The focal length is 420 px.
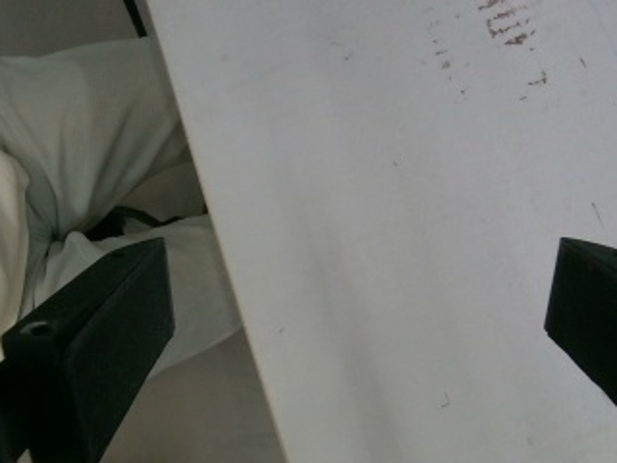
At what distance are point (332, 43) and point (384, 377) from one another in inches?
8.85

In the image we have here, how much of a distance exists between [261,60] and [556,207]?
220 mm

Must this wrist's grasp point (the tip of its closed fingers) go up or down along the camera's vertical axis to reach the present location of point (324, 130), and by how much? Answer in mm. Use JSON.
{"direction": "up", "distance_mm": 74}

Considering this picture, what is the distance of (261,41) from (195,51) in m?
0.05

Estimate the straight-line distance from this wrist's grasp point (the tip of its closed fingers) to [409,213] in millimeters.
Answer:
167

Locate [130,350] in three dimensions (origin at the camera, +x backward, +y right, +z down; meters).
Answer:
(-0.078, -0.033, 0.022)

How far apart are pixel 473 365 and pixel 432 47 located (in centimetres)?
21.3

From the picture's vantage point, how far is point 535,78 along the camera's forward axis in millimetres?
282

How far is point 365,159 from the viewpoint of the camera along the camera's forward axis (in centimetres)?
27.6

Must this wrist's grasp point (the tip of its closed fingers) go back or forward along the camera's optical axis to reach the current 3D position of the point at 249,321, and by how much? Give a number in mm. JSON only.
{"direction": "forward", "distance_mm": 149}

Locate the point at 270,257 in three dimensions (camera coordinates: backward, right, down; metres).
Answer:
(-0.268, -0.024, 0.017)

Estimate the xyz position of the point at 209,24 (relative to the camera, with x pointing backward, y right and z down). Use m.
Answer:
(-0.297, -0.070, -0.147)

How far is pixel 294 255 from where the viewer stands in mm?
267

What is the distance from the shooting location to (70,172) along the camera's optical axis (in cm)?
43.9

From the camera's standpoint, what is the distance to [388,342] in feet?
0.84

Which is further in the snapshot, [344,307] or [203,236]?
[203,236]

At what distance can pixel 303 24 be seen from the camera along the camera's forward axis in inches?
11.60

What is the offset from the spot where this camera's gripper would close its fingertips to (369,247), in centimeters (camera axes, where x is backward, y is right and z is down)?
(-15.4, 2.7, 0.4)

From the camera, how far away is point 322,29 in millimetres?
293

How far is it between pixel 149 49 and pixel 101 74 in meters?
0.06

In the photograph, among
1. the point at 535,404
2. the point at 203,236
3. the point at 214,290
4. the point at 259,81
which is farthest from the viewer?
the point at 203,236

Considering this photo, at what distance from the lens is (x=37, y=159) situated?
419 mm

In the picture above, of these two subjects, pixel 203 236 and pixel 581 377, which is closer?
pixel 581 377

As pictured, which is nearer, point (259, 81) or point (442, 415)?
point (442, 415)

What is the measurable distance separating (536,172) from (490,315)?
9.9cm

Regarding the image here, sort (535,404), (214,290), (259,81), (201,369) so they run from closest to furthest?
(535,404), (259,81), (214,290), (201,369)

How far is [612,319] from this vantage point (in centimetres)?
7.6
